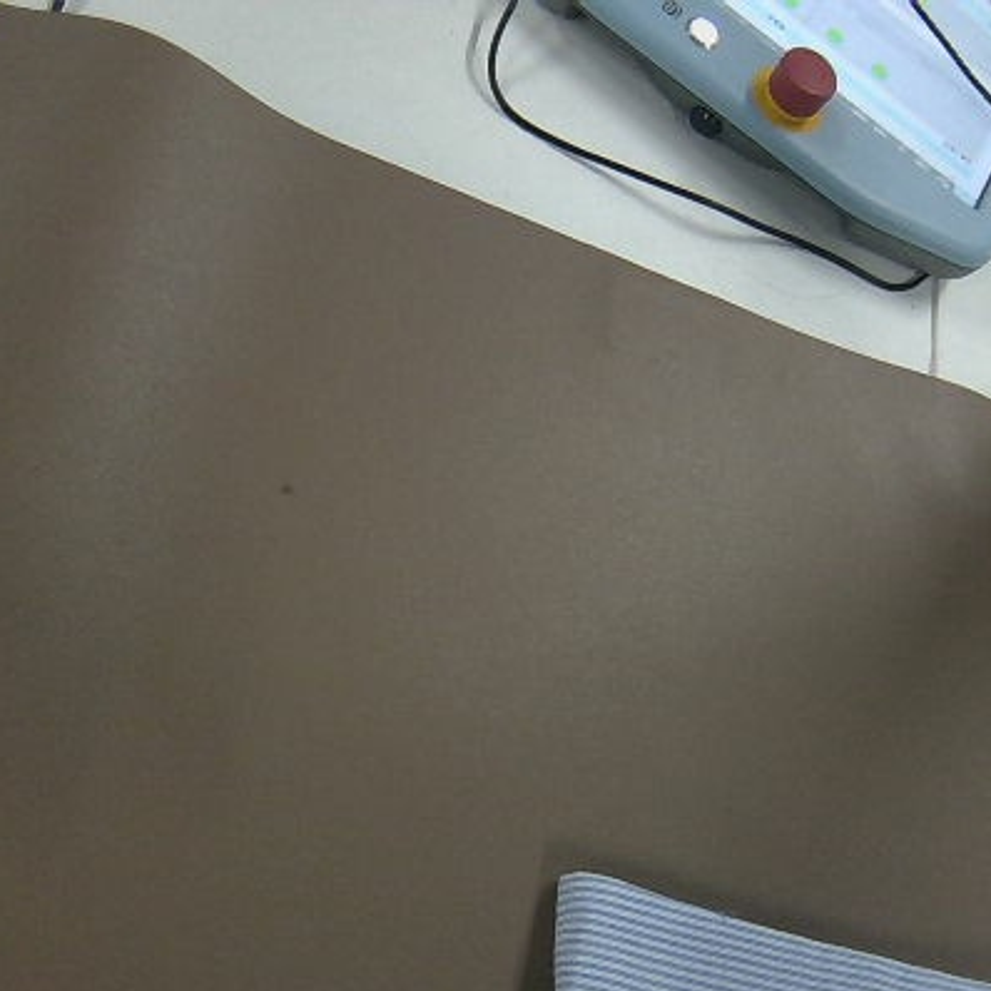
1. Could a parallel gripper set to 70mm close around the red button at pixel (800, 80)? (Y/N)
Y
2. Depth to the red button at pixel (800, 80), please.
Approximately 51.3cm.
